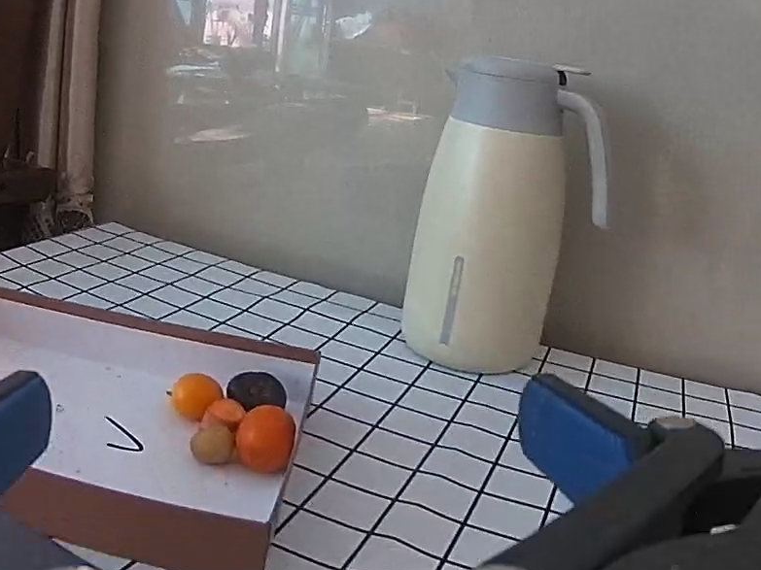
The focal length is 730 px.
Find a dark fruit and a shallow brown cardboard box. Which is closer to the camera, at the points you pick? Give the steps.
Dark fruit: pixel (255, 388), depth ~ 51.1 cm
Shallow brown cardboard box: pixel (150, 519), depth ~ 34.2 cm
Comparison: 34.2 < 51.1
Answer: shallow brown cardboard box
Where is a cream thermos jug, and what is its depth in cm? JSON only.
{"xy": [486, 228], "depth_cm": 59.2}
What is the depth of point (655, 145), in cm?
63.8
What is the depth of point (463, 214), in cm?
60.1
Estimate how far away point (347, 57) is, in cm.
78.6
